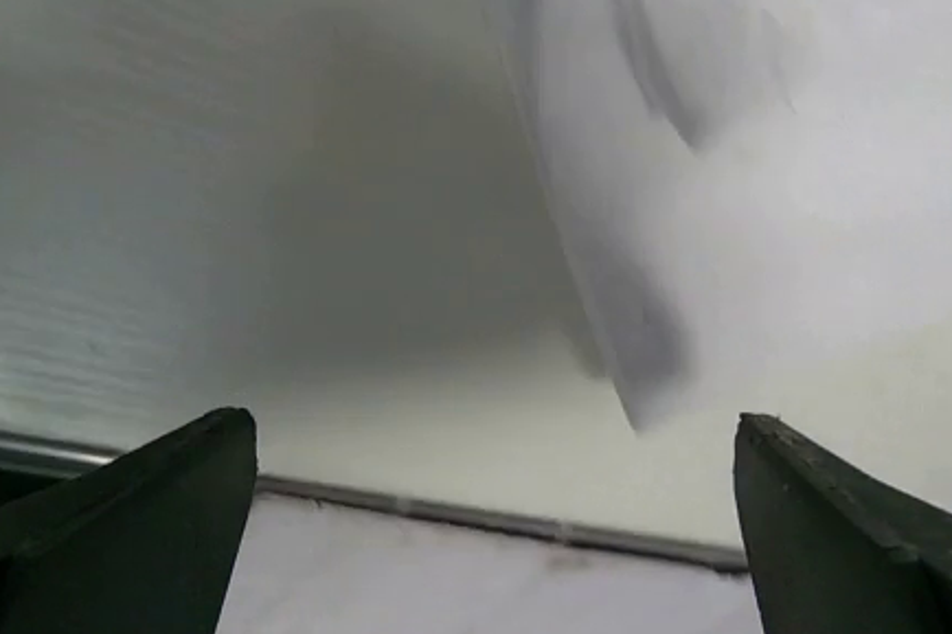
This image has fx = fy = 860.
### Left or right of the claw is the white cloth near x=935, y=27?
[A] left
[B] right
B

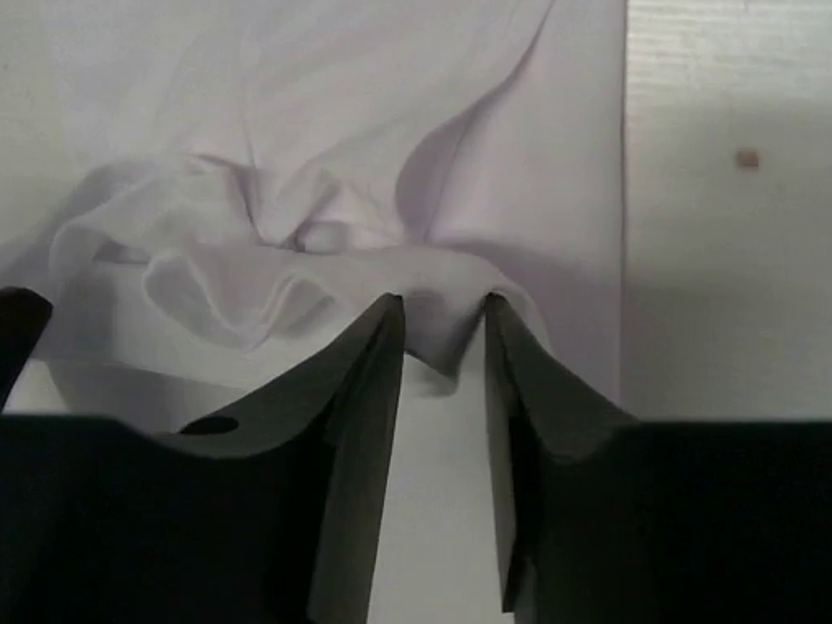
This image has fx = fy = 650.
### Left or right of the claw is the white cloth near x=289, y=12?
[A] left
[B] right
A

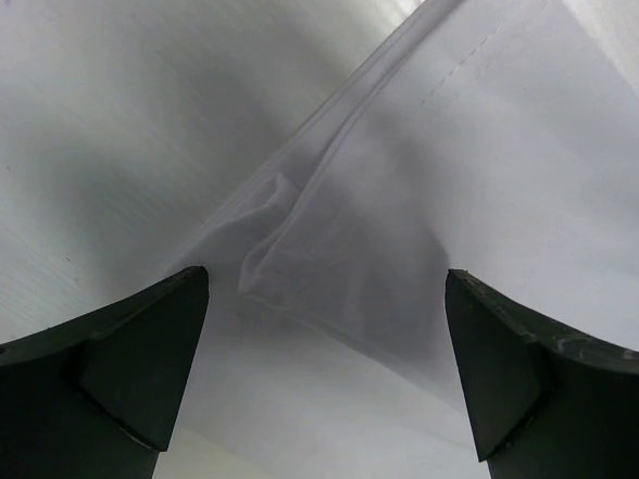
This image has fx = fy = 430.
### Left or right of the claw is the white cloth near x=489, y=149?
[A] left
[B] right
B

